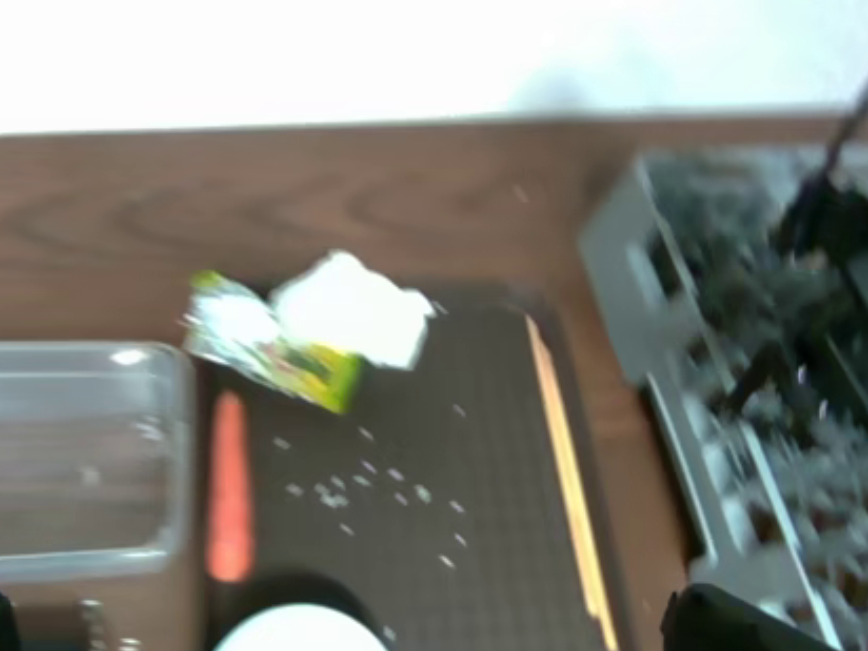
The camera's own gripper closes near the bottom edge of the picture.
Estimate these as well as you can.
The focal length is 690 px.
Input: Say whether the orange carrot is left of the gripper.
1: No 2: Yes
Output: 2
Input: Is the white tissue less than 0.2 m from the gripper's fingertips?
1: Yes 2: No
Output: 2
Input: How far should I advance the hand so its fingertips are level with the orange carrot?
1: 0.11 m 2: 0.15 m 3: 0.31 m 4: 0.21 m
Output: 3
